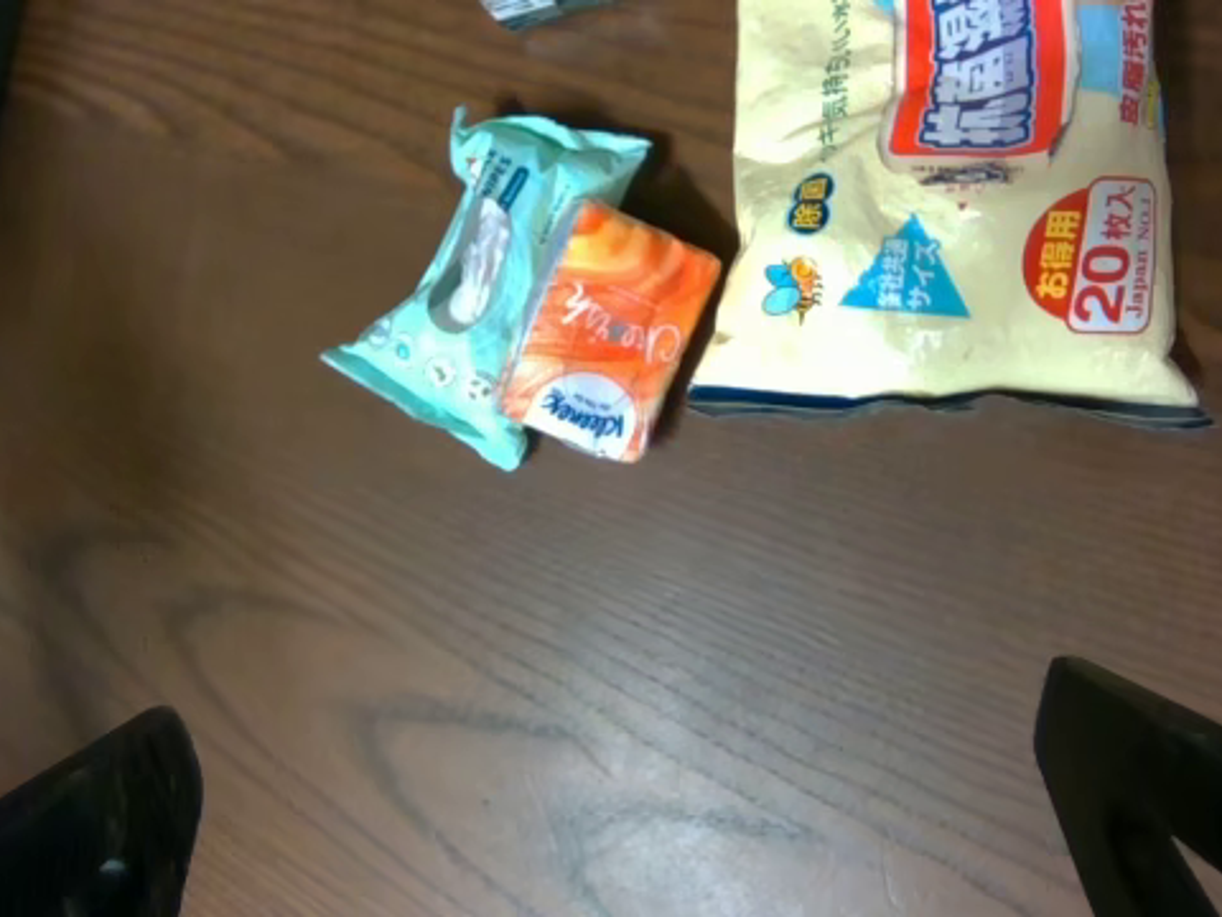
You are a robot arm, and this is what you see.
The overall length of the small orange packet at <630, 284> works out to 7.2 cm.
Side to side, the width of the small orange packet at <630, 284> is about 4.9 cm.
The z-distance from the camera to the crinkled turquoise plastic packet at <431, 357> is 28.8 cm.
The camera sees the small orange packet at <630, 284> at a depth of 25.7 cm.
